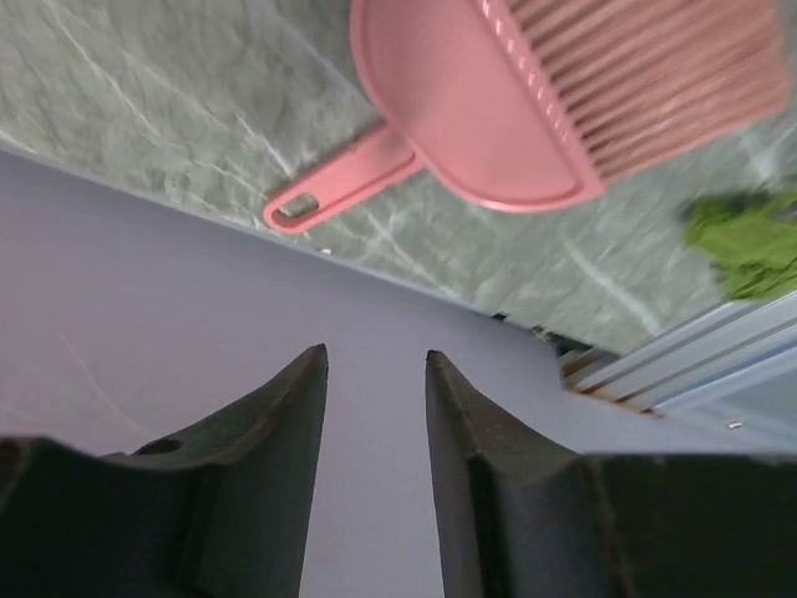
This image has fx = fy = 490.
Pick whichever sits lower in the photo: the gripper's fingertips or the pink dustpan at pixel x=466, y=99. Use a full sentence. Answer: The gripper's fingertips are lower in the photo.
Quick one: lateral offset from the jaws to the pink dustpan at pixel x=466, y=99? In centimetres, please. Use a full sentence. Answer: The arm's lateral step to align the jaws with the pink dustpan at pixel x=466, y=99 is 2.9 centimetres to the right.
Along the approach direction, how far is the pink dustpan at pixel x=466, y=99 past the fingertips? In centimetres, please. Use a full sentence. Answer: The along-axis distance from the fingertips to the pink dustpan at pixel x=466, y=99 works out to 8.3 centimetres.
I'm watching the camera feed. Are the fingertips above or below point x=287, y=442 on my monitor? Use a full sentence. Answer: In the camera image, the fingertips are above point x=287, y=442.
